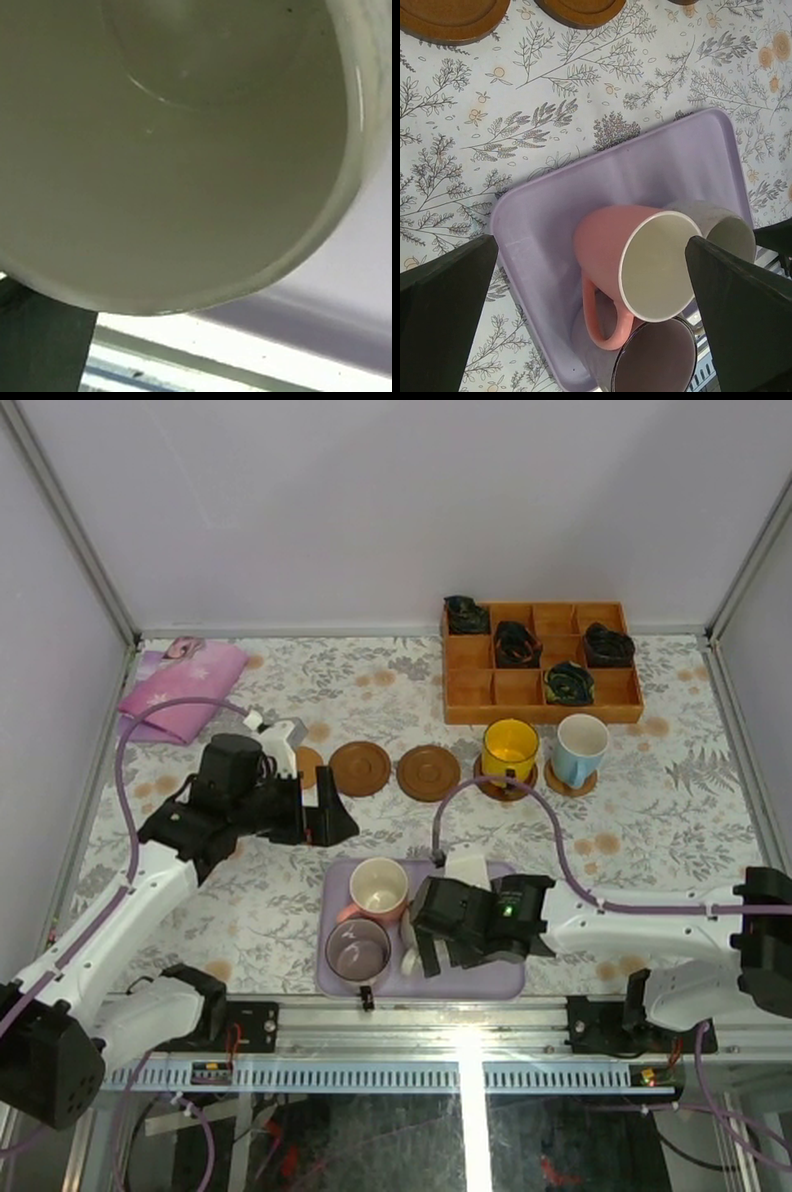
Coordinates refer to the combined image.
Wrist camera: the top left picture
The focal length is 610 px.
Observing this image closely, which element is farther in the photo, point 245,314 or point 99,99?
point 245,314

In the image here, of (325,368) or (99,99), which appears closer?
(99,99)

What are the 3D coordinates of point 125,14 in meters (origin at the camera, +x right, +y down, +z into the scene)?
(-0.017, -0.045, 0.153)

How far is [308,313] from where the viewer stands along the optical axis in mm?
209

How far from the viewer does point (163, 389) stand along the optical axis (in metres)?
0.244

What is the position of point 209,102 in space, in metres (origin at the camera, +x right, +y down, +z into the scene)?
(0.004, -0.025, 0.163)

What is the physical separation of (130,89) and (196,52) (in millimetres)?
20

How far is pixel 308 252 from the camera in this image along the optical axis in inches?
3.80

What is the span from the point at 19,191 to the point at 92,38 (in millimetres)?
50

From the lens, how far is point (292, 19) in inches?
6.07

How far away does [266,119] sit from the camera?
15.1 centimetres

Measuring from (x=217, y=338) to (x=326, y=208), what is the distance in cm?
14.4

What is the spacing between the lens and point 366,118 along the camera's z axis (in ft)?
0.270

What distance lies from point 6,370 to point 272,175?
6.3cm

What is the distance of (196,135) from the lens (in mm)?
153

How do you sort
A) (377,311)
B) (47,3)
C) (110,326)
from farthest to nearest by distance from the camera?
(110,326) → (377,311) → (47,3)

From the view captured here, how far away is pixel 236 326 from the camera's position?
8.32 inches
